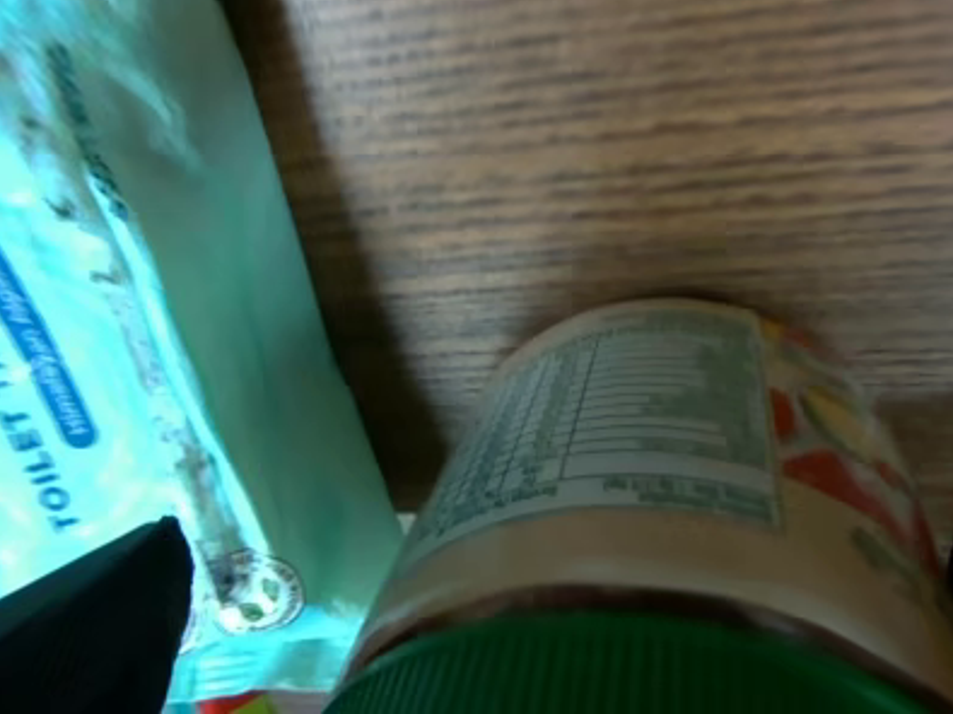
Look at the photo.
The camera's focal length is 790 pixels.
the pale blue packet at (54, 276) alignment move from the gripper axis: left 63 mm and up 31 mm
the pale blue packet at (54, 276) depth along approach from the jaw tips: 15 mm
